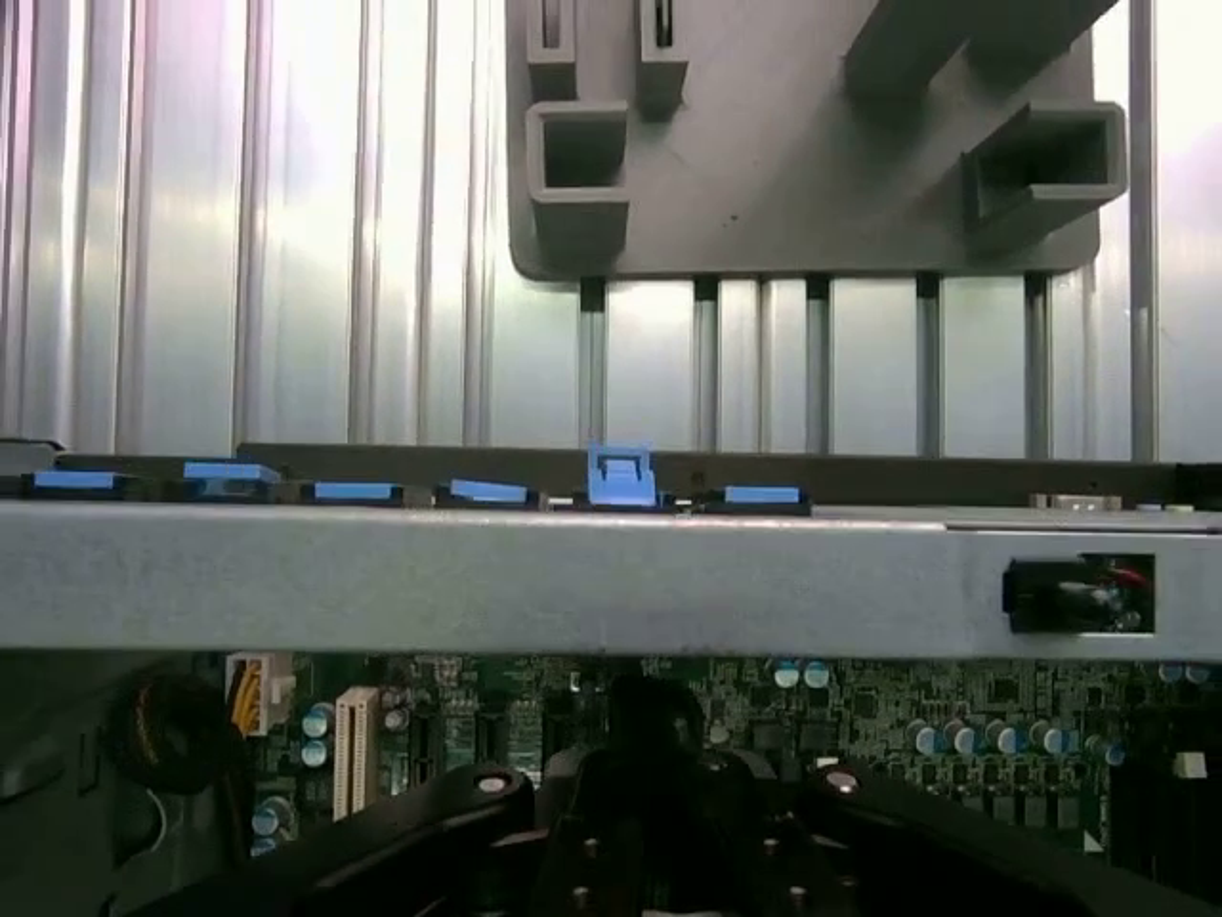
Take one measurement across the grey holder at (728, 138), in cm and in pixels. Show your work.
Real span ≈ 19.6 cm
Opposite edges: (508, 140), (1123, 140)
Span in the image = 1123 - 508 = 615 px
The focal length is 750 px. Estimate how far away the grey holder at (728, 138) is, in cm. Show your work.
Distance = focal length * real span / span in the image = 750 * 19.6 / 615 = 23.9 cm
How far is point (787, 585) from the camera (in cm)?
9.1
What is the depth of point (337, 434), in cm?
25.9
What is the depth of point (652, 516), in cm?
9.4
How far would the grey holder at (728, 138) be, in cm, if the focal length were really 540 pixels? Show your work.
Distance = focal length * real span / span in the image = 540 * 19.6 / 615 = 17.2 cm
